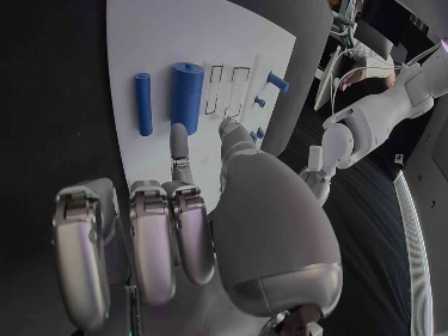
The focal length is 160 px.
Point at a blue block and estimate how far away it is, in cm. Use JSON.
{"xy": [186, 97], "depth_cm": 15.5}
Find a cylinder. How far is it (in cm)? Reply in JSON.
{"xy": [143, 104], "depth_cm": 14.0}
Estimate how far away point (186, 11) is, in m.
0.132
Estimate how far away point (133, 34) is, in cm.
10.9
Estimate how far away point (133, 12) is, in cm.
9.9
